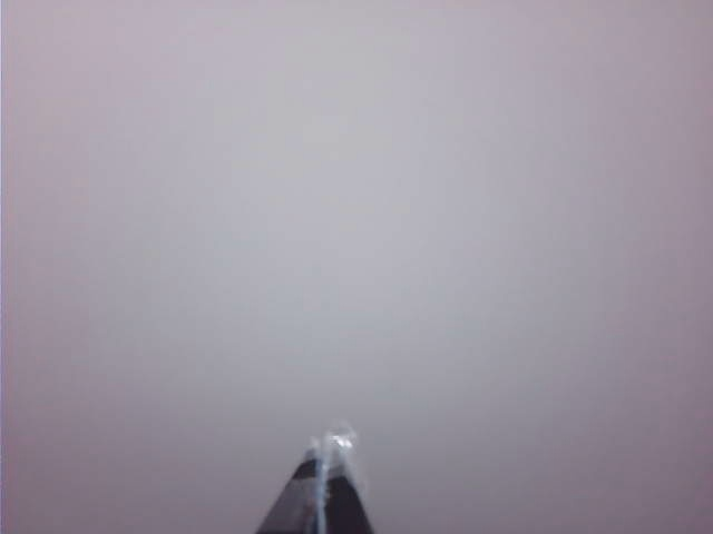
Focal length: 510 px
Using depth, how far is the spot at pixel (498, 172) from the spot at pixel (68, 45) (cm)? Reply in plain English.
53.8 cm or so.
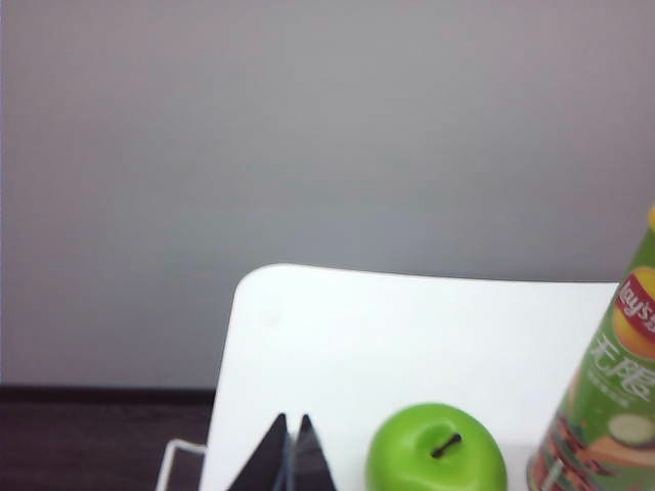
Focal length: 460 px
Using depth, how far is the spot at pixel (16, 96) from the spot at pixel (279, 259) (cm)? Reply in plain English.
48.7 cm or so.
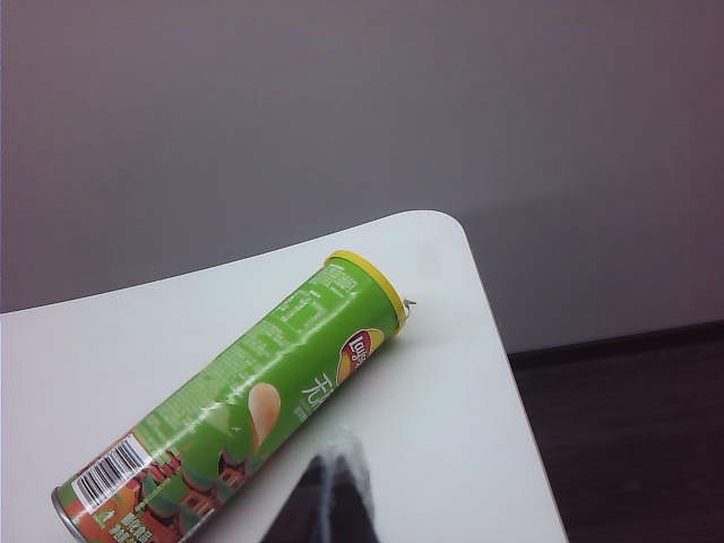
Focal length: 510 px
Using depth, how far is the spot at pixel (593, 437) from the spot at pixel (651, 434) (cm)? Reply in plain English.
10.7 cm or so.
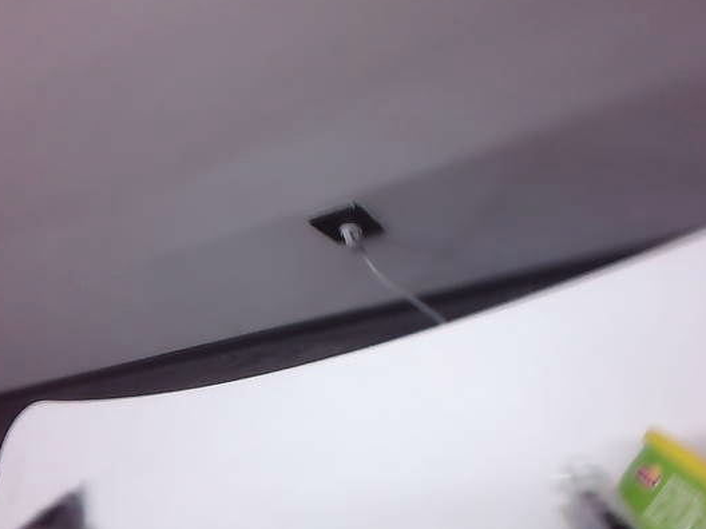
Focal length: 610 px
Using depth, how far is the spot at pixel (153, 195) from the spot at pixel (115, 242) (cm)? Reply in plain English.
17.2 cm or so.
